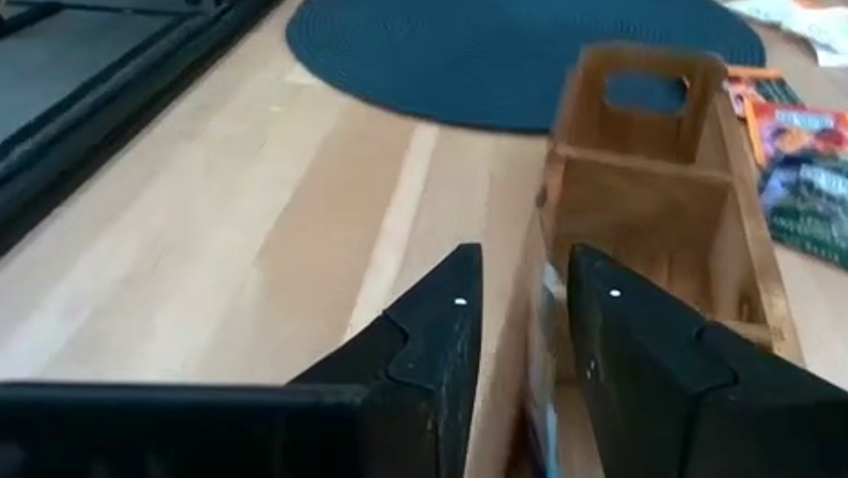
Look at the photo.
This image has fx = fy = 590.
The packet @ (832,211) is out of line with the gripper, and to fix that it must be moved in the image to the left.
The packet, compared to the wooden tray @ (650,182), appears on the right side in the image.
